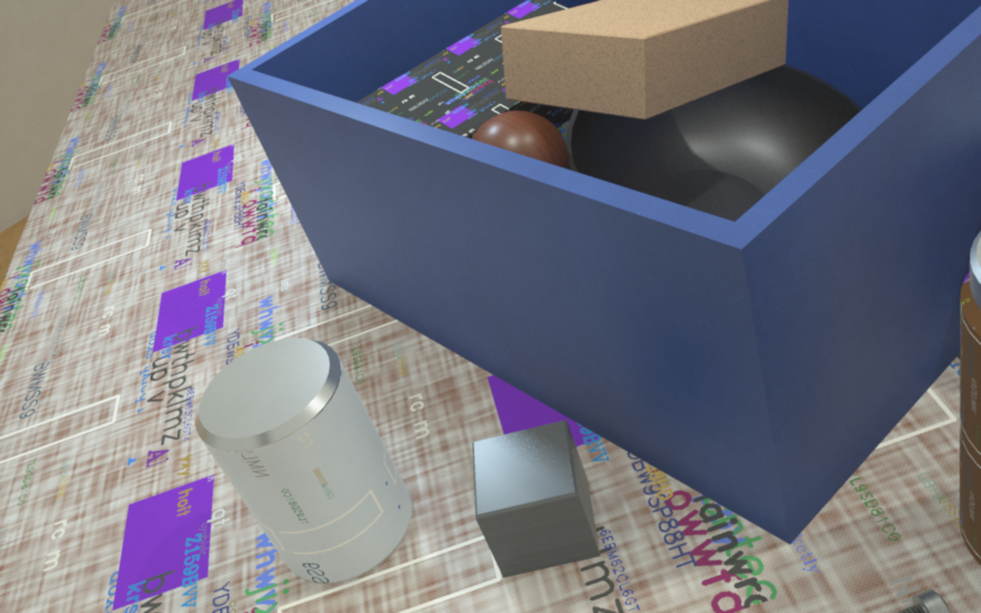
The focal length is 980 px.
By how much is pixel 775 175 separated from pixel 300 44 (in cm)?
32.0

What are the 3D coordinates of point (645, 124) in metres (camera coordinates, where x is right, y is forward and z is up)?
(0.103, 0.647, 0.121)

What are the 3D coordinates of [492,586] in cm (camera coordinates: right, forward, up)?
(0.1, 47.1, -13.5)

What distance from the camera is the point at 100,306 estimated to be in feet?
2.60

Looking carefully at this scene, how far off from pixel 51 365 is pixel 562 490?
47.8 cm

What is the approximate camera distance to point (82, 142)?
1.09m

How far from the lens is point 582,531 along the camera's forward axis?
1.488 feet

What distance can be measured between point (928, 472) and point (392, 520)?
0.846 ft

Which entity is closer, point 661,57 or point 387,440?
point 661,57

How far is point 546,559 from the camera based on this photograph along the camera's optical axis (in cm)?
46.5

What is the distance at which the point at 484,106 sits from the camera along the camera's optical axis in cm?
61.1

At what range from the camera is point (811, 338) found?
0.39 m

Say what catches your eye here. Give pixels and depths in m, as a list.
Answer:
- can [306,459]: 0.445 m

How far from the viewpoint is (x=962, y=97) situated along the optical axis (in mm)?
411

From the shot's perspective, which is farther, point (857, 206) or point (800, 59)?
point (800, 59)

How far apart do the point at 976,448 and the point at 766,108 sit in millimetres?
335

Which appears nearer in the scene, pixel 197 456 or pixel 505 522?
pixel 505 522

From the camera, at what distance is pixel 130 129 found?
3.530ft
